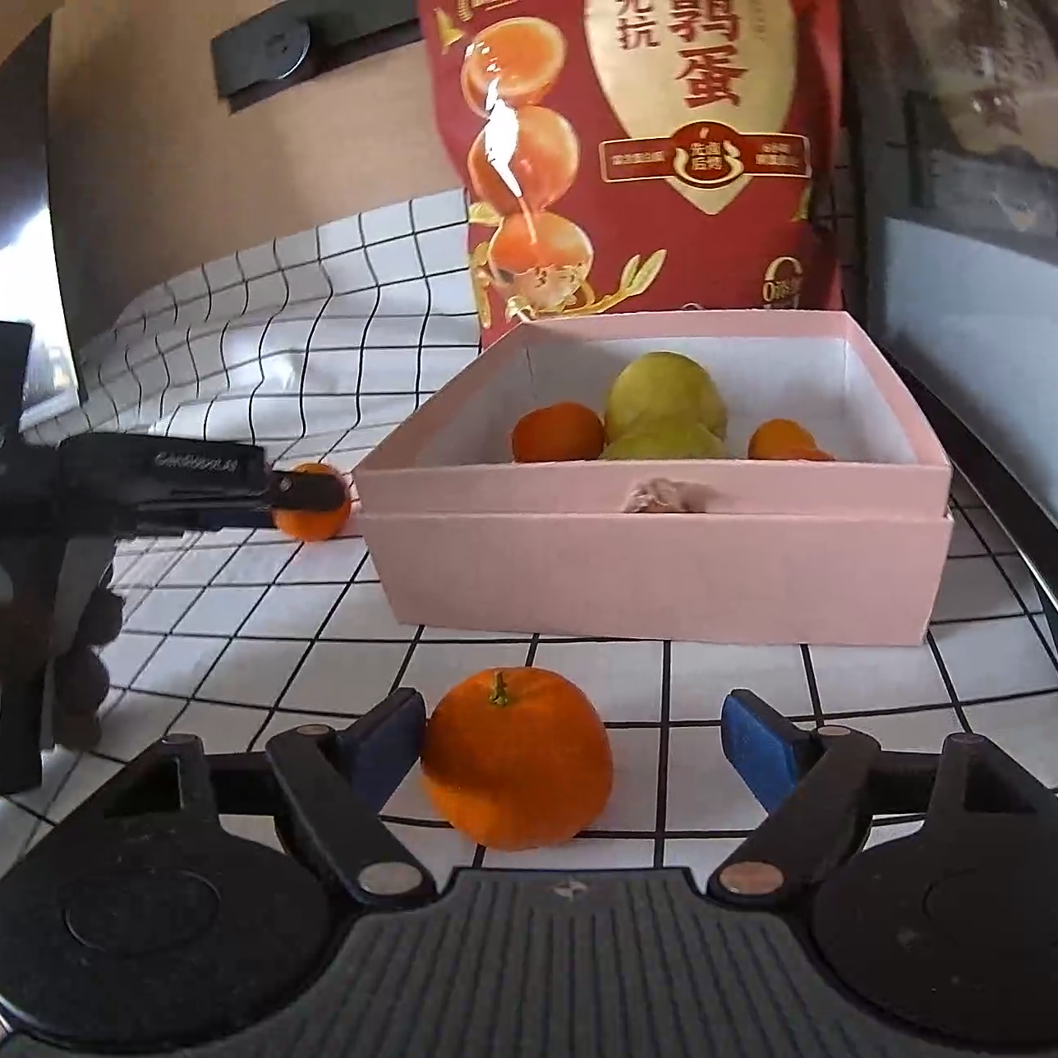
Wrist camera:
So the gripper opens to 2.8 inches. Is the tangerine @ (517, 769) too wide for it? (Y/N)
N

Toward the pink box @ (664, 568): does the tangerine @ (517, 769) go closer to the camera or farther from the camera?
Farther

For moving the pink box @ (664, 568) to the tangerine @ (517, 769), state the direction in the image: up or down.
Down

